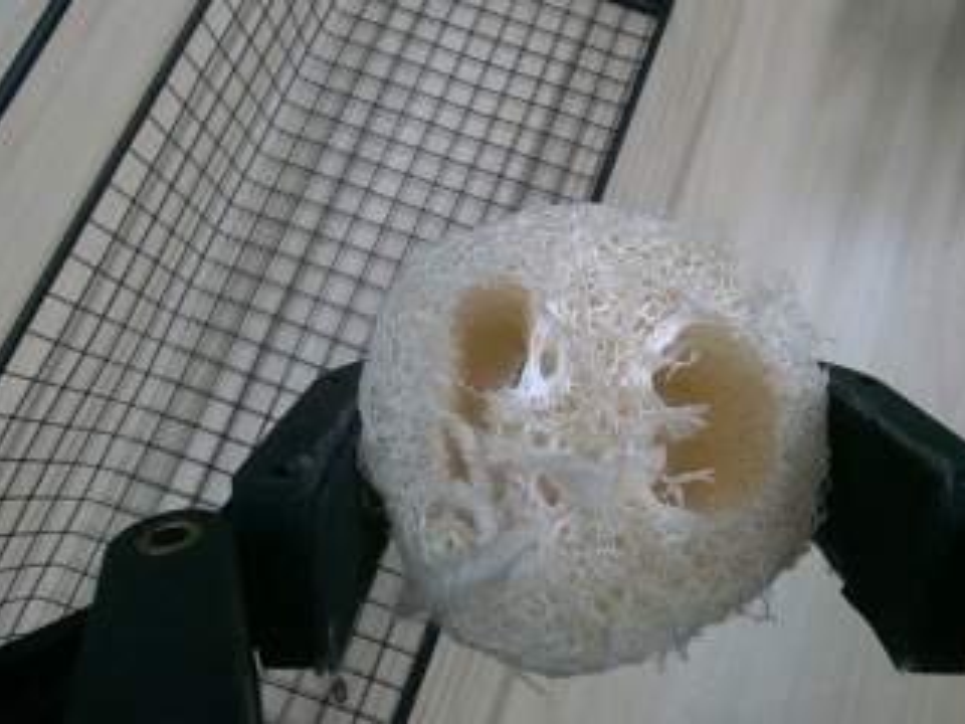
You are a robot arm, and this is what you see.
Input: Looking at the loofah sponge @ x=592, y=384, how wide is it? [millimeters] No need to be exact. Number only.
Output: 59
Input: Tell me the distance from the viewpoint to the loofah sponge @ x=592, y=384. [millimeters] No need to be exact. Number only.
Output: 81
